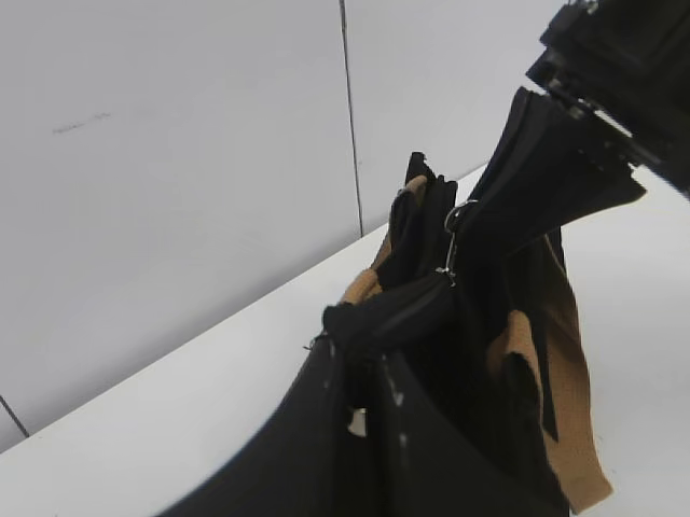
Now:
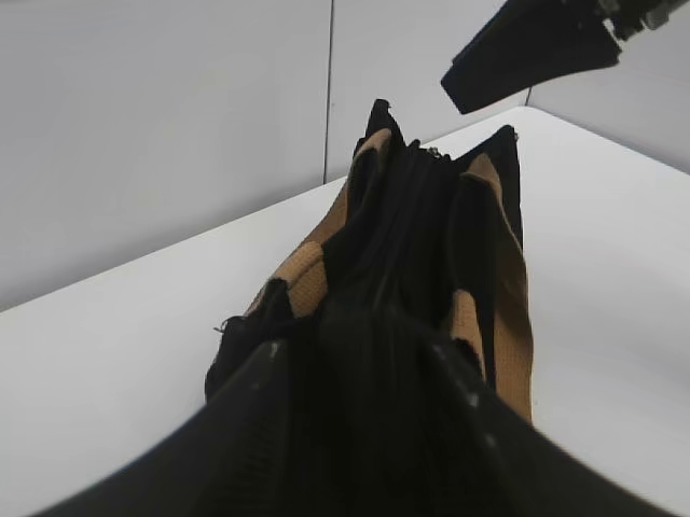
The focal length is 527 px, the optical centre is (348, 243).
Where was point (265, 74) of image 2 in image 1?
[295, 150]
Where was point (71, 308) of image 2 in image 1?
[150, 389]
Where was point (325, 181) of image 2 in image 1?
[362, 234]
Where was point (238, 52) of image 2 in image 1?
[269, 135]
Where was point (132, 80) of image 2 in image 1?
[180, 178]
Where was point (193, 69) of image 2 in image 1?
[231, 158]
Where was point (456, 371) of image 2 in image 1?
on the gripper
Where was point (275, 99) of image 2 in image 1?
[307, 169]
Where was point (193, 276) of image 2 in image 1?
[253, 344]
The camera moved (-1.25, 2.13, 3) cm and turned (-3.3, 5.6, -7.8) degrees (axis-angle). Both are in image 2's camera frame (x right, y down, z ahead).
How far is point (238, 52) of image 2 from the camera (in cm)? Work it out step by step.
Same point in image 1: (269, 135)
Lens distortion: small
Corrected for the turn = (269, 135) rotated by (3.3, -5.6, 7.8) degrees = (232, 87)
Shift in y = 87 - 52 = 35 px
Pixels from centre = 87 - 243 = -156 px
Depth = (focal length × move down - pixels from centre × move ahead) / shift = (527 × 2.13 - (-156) × 3) / 35 = (1122.51 - (-468)) / 35 = 1590.51 / 35 = 45.4 cm
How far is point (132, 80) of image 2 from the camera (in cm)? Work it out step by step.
Same point in image 1: (180, 178)
Lens distortion: small
Corrected for the turn = (180, 178) rotated by (3.3, -5.6, 7.8) degrees = (132, 117)
Shift in y = 117 - 80 = 37 px
Pixels from centre = 117 - 243 = -126 px
Depth = (focal length × move down - pixels from centre × move ahead) / shift = (527 × 2.13 - (-126) × 3) / 37 = (1122.51 - (-378)) / 37 = 1500.51 / 37 = 40.6 cm
